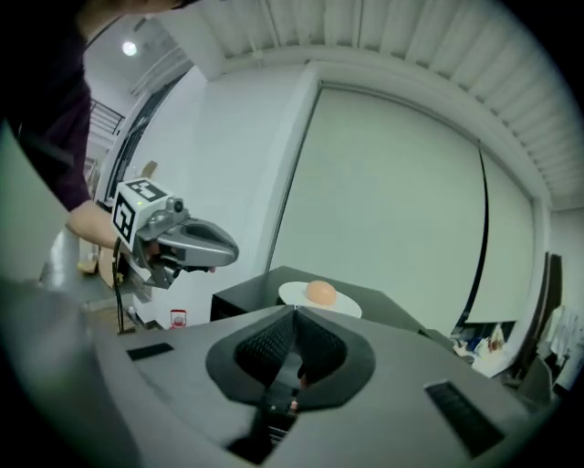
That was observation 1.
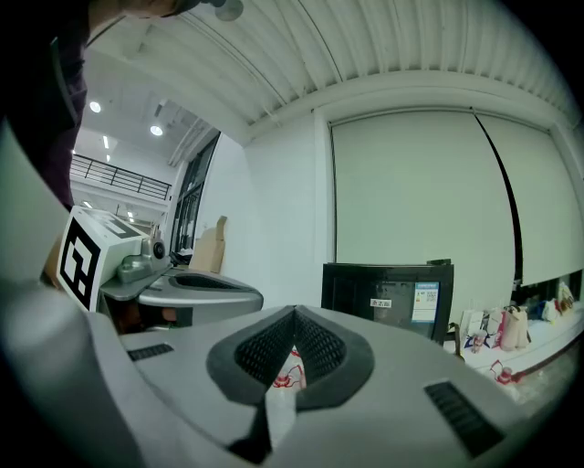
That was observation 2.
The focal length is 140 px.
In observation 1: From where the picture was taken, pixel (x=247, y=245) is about 69 centimetres away.
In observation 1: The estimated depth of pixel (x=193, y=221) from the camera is 19 centimetres.
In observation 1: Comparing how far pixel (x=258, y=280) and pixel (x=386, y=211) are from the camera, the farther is pixel (x=386, y=211).
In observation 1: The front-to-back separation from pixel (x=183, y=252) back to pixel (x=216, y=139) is 64 centimetres.
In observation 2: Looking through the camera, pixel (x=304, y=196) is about 114 centimetres away.
